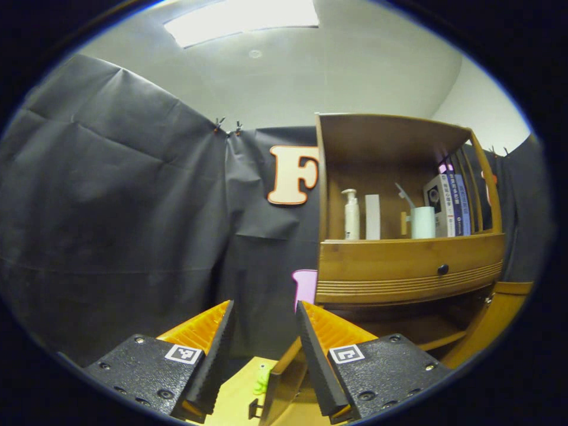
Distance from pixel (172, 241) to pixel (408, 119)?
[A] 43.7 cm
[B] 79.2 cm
B

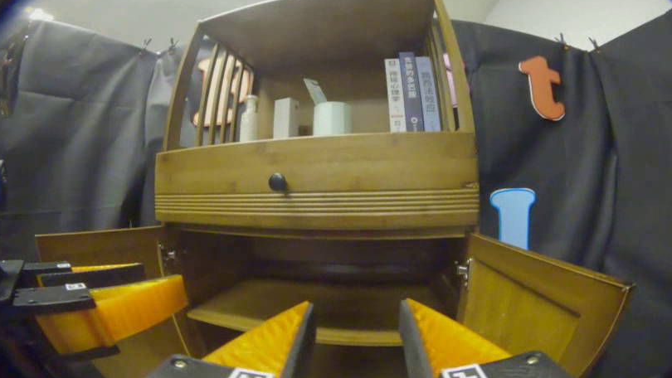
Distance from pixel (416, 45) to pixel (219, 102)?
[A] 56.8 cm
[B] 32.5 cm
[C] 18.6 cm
A

